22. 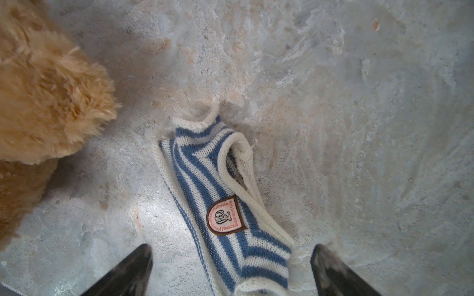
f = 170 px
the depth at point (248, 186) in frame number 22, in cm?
16.7
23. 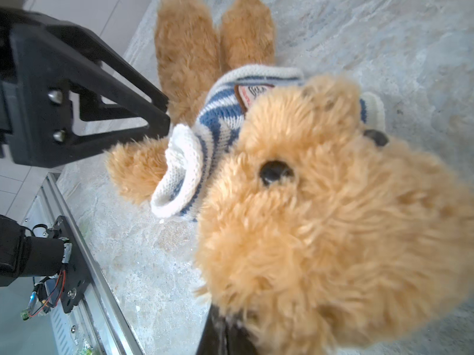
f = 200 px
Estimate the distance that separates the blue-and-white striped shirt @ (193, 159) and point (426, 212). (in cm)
9.3
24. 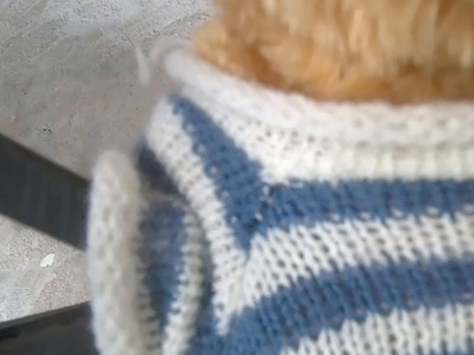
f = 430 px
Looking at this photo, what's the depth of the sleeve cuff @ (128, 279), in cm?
6.9
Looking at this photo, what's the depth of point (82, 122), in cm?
28.8
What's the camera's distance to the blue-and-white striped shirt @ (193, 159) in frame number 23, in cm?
10.6
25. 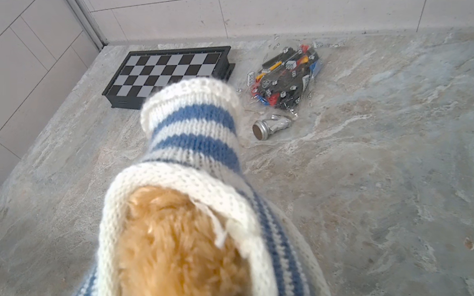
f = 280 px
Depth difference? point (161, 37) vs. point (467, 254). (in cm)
40.8
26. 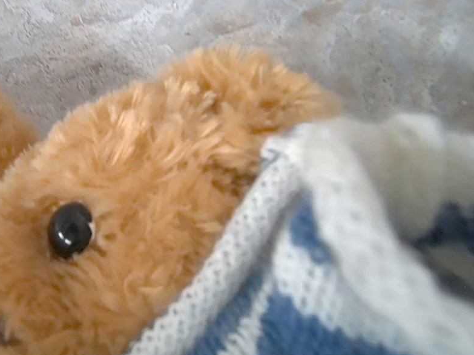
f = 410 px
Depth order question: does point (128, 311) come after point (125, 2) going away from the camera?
nope
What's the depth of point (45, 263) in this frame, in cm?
8.3
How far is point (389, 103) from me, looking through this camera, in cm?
19.9
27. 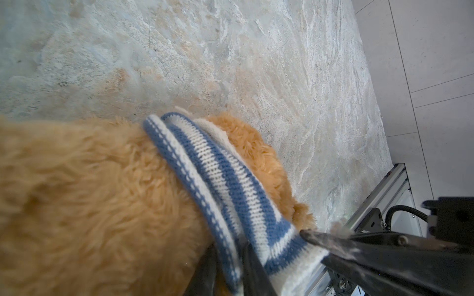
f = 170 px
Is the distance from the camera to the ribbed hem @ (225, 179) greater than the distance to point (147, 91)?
nope
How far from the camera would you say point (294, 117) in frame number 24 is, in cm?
6.1
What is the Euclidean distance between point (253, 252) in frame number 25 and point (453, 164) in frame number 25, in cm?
37.5
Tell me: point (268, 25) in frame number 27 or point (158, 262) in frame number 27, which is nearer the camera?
point (158, 262) in frame number 27
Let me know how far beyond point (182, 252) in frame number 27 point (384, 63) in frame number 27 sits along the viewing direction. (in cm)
36.8
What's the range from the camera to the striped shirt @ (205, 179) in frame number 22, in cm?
16.7
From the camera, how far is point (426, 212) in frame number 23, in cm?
6.5
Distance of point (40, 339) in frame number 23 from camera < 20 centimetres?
nope
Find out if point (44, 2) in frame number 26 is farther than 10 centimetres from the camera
yep
